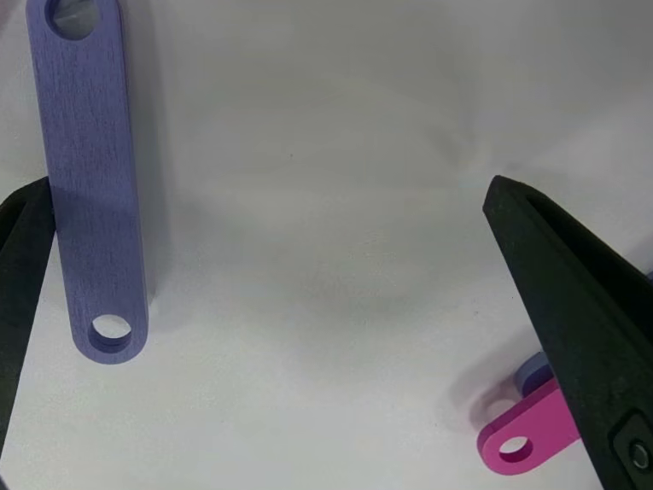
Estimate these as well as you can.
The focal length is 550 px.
Question: What is the depth value of pixel (555, 303)? (Unit: millimetres)
Answer: Relative to the camera, pixel (555, 303) sits at a depth of 104mm.

Question: distance from camera to the purple bar at (87, 171)? (Unit: millimetres)
Answer: The purple bar at (87, 171) is at a depth of 114mm.

Question: Where along the depth axis is pixel (497, 7), counting from the camera? (Unit: millimetres)
Answer: Pixel (497, 7) lies at roughly 124mm from the camera.

Question: Is it more than 40mm from the camera to pixel (25, 251)?
Answer: yep

Question: From where this photo was taken, how far away is pixel (551, 466)? (Unit: millimetres)
Answer: The estimated depth of pixel (551, 466) from the camera is 187mm.

Question: Who is nearer to the camera, pixel (521, 286) or pixel (498, 264)?
Answer: In this photo, of pixel (521, 286) and pixel (498, 264), the one closer to the camera is pixel (521, 286).

Question: Camera-to-pixel (652, 40) range? (Unit: millimetres)
Answer: The picture puts pixel (652, 40) at a depth of 134mm.

